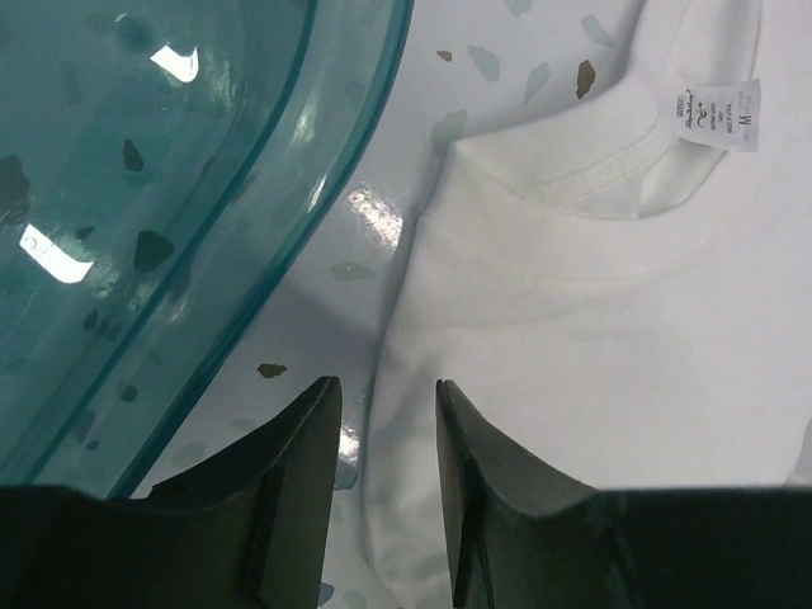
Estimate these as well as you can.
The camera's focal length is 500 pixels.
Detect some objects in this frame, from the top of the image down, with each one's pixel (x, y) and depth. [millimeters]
- teal plastic container: [164, 165], 142 mm
- white t-shirt: [628, 302], 188 mm

